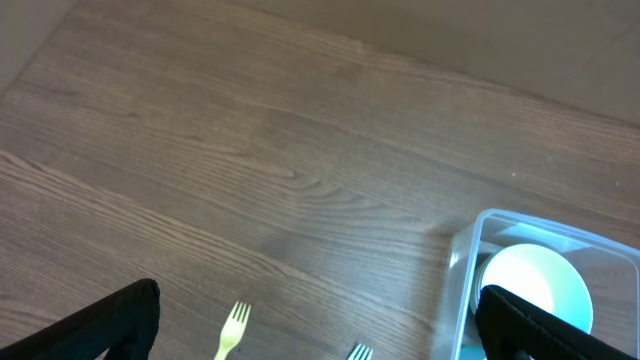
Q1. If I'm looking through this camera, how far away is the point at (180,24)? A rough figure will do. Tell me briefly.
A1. It's about 546 mm away.

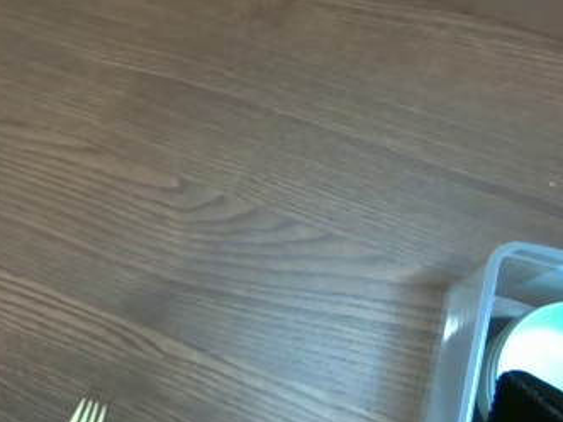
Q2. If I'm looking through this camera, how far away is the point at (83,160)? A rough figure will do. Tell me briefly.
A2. It's about 454 mm away.

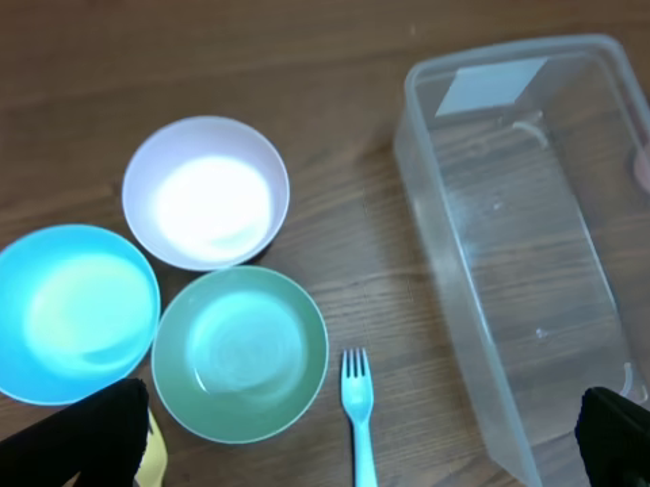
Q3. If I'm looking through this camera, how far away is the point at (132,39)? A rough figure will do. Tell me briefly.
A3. It's about 413 mm away.

